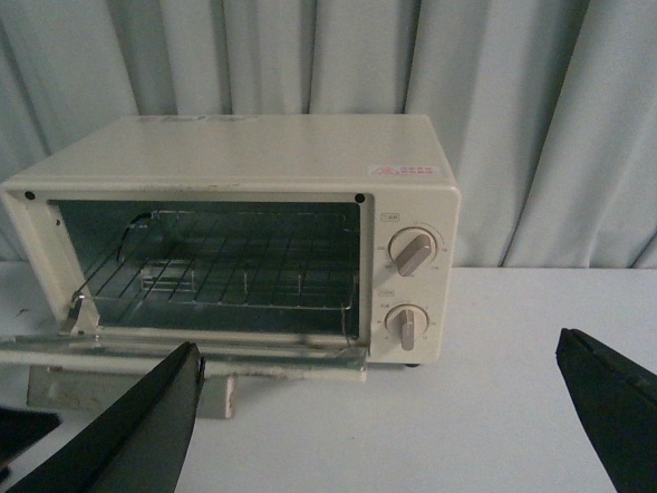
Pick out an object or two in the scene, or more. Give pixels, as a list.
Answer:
- oven (247,152)

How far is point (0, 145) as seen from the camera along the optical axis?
0.53 m

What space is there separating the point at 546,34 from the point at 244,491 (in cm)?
50.5

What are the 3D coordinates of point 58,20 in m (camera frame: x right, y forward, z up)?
(-0.275, 0.445, 0.230)

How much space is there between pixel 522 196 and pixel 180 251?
426mm

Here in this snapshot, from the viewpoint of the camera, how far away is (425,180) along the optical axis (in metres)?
0.33

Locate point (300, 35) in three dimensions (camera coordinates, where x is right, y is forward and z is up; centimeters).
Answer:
(-2.8, 44.6, 21.4)

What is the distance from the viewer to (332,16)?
16.89 inches

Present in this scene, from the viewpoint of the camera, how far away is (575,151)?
0.49 metres

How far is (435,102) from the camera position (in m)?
0.47

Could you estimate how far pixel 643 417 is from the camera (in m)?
0.08

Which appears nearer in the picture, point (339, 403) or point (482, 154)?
point (339, 403)

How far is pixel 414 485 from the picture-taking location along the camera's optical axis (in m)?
0.34

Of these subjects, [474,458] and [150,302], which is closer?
[474,458]

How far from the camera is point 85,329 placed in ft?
1.38

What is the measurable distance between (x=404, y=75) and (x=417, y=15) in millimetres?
59

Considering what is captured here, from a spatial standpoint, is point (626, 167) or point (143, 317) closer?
point (143, 317)

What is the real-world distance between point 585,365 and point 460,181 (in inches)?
18.11
